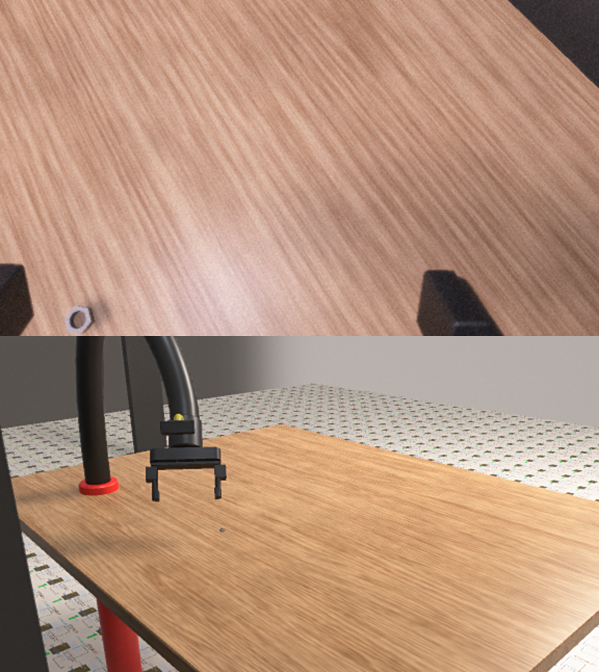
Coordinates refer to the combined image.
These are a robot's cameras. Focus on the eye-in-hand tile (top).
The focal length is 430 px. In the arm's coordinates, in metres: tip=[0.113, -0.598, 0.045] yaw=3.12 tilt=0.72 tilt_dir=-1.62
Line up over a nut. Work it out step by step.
Nut: pixel (72, 317)
Going straight down, the gripper lands at: (232, 296)
Offset right in the image ≈ -0.066 m
Offset up in the image ≈ -0.008 m
Image right, in the arm's axes = (cos(yaw), sin(yaw)) = (cos(3.12), sin(3.12)) = (-1.000, 0.022)
Image up, in the arm's axes = (-sin(yaw), cos(yaw)) = (-0.022, -1.000)
Move = offset right · image right + offset up · image up = -0.066 · (-1.000, 0.022) + (-0.008) · (-0.022, -1.000) = (0.066, 0.007) m
Goal = tip + move = (0.113, -0.598) + (0.066, 0.007) = (0.179, -0.591) m
Length of the move = √(0.066² + 0.007²) = 0.066 m
Lined up to begin with (within 0.02 m)? 0.066 ≥ 0.02, so no
